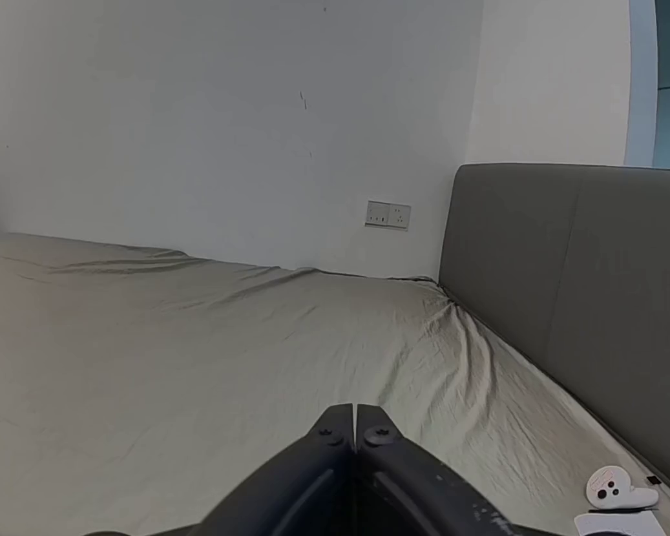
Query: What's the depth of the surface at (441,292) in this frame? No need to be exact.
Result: The range from the camera to the surface at (441,292) is 138 centimeters.
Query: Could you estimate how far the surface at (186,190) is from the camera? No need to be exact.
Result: The depth of the surface at (186,190) is 134 centimeters.
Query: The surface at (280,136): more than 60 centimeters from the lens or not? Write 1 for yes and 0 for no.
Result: 1
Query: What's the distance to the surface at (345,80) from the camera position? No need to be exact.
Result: The surface at (345,80) has a depth from the camera of 129 centimeters.
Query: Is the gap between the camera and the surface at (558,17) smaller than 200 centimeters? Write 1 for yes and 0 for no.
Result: 1
